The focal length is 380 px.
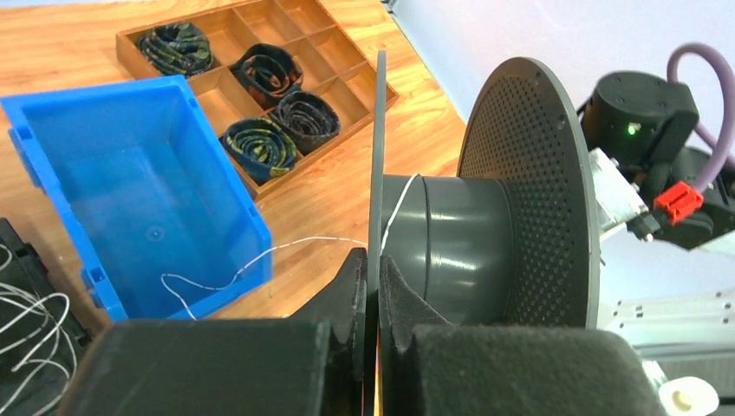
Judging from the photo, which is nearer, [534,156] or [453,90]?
[534,156]

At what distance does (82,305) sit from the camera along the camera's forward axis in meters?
0.373

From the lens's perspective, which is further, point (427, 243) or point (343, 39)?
point (343, 39)

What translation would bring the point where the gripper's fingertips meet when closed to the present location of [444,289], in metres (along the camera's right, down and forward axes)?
(0.032, 0.016, 0.020)

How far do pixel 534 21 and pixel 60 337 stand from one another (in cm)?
87.9

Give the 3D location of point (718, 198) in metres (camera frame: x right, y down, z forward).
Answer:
(0.281, -0.011, 0.302)

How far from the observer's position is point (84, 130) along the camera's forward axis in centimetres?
37.8

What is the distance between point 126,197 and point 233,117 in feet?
0.605

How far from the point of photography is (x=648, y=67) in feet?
2.143

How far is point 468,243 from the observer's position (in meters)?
0.168

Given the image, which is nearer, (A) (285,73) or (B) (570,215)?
(B) (570,215)

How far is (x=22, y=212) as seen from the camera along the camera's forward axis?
1.237 ft

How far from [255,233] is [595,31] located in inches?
27.68

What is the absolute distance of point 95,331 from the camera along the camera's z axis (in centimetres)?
37.0

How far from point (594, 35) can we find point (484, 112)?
651 millimetres

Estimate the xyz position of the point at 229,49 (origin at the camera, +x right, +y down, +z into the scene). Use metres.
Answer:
(-0.226, -0.253, 0.580)

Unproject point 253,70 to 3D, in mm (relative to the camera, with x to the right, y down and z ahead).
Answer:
(-171, -200, 528)

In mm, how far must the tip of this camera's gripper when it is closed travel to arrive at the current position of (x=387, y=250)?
19

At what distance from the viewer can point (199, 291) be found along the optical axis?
431mm

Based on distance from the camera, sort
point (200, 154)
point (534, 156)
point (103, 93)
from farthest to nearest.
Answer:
1. point (200, 154)
2. point (103, 93)
3. point (534, 156)

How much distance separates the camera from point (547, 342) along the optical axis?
3.3 cm

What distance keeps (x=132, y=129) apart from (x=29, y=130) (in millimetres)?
112

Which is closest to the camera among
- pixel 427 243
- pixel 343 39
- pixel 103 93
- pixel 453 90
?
pixel 427 243

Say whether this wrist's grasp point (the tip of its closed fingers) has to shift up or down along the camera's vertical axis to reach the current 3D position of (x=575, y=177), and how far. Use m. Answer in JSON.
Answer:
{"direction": "up", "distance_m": 0.030}

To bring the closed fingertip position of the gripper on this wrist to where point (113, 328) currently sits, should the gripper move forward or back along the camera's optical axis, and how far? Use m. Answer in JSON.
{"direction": "back", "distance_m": 0.115}

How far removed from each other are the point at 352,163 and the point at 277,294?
25.4cm

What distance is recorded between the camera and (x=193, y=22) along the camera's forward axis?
1.739 feet
